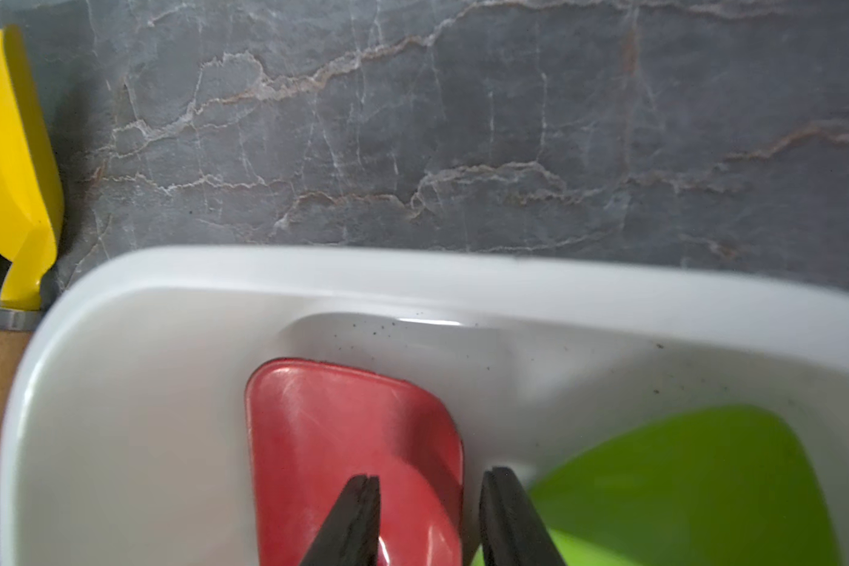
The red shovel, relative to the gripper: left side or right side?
left

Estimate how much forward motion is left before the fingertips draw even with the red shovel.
1.9 centimetres

